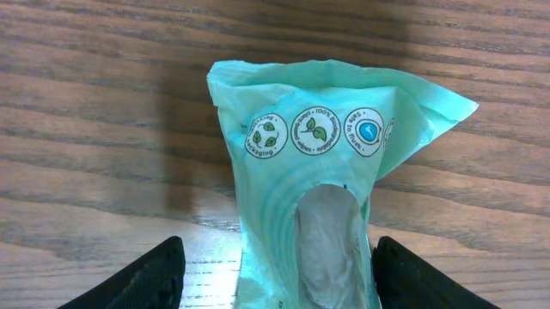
Straight-line distance, gripper fingertips to the green packet @ (327, 120)?
A: 14.7 cm
B: 8.5 cm
C: 4.9 cm
D: 25.6 cm
Answer: C
